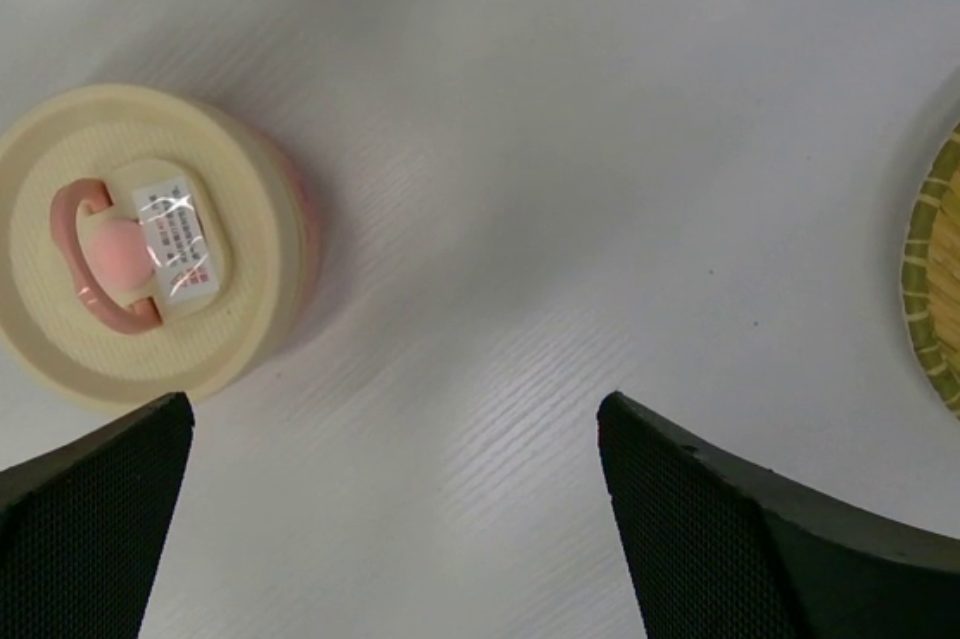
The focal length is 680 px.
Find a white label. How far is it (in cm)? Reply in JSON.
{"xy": [168, 220], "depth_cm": 22.7}
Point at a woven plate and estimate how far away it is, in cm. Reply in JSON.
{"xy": [931, 256], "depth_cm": 25.1}
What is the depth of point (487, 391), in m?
0.29
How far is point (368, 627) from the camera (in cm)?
31.8
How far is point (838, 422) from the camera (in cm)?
28.2
